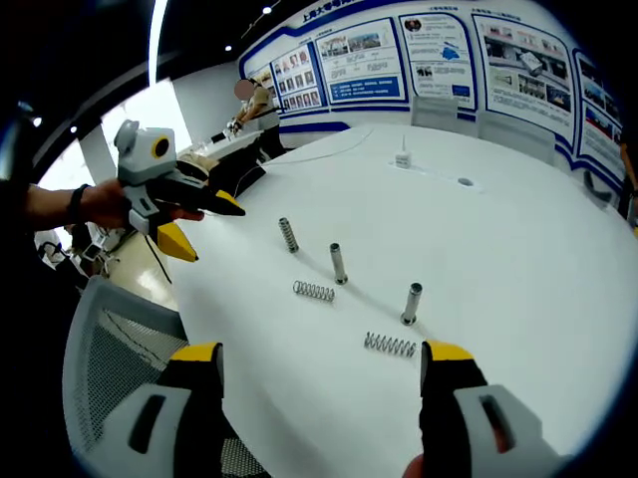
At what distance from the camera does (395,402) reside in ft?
0.468

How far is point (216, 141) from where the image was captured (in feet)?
8.950

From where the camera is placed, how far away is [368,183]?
0.454m

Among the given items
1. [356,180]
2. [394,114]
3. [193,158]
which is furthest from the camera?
[394,114]

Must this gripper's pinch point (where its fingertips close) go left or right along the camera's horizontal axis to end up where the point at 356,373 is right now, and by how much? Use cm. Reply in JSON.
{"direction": "right", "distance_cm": 2.8}

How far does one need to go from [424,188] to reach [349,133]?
0.662 meters

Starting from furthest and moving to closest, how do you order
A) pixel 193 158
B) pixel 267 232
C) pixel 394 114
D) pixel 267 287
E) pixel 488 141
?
pixel 394 114, pixel 193 158, pixel 488 141, pixel 267 232, pixel 267 287

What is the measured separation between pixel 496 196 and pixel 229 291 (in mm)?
553

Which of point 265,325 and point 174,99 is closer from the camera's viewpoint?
point 265,325

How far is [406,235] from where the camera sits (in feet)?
1.001

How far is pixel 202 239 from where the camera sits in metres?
0.428

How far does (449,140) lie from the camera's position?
65.6cm

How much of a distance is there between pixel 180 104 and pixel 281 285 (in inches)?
186.21

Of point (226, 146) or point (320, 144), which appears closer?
point (320, 144)

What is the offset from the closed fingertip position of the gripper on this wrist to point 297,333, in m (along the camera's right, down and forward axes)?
(-0.033, 0.036, 0.096)

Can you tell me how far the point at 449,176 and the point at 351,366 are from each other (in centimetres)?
47.0

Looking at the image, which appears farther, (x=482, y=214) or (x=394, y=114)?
(x=394, y=114)

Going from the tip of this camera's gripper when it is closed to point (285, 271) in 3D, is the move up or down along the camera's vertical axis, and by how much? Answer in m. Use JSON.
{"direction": "up", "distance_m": 0.026}

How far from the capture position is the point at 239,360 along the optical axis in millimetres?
202

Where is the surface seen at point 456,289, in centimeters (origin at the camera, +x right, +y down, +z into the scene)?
(16.2, 5.2, 21.6)

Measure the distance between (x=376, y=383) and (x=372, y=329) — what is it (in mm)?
61

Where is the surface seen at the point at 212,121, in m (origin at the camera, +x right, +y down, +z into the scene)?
(-2.314, -2.620, 3.392)

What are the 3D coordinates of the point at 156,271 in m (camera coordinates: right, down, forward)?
(-1.854, 0.276, 1.777)

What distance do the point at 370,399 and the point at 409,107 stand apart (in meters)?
2.449

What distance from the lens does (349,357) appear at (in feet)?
0.621

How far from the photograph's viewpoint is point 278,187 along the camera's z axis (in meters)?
0.540

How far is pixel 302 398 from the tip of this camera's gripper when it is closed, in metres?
0.095
